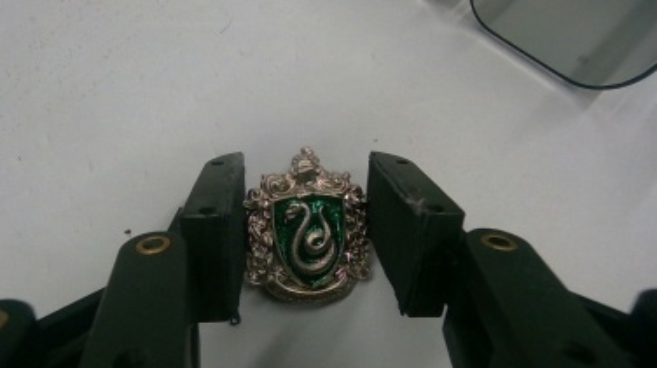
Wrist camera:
From this photo, how wide is the small metal crest badge?
A: 96 millimeters
B: 53 millimeters
C: 29 millimeters
-> C
